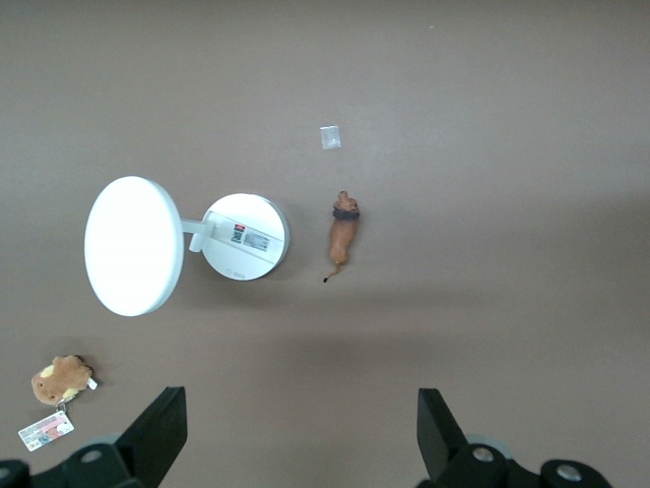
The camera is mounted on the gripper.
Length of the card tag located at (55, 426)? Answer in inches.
3.1
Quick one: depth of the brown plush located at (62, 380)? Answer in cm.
57.1
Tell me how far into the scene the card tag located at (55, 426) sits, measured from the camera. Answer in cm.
61.0
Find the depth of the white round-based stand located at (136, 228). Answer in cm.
32.2
